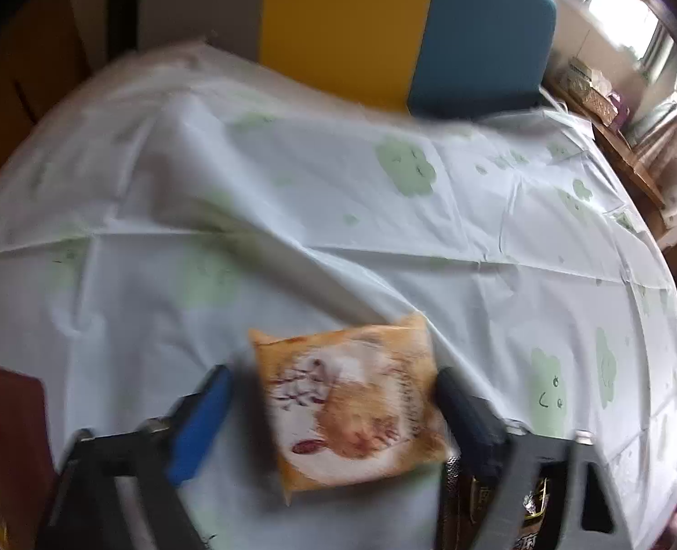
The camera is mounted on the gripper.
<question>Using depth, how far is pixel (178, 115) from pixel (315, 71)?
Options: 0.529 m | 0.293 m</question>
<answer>0.529 m</answer>
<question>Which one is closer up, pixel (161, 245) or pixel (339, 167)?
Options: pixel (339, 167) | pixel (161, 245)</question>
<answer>pixel (161, 245)</answer>
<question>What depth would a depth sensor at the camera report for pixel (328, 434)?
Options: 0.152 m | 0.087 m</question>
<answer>0.087 m</answer>
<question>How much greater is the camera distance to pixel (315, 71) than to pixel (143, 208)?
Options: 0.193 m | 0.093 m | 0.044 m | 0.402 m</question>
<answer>0.402 m</answer>
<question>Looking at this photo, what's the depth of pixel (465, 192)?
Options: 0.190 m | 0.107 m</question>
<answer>0.190 m</answer>
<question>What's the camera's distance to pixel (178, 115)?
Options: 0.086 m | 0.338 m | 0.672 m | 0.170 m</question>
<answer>0.170 m</answer>
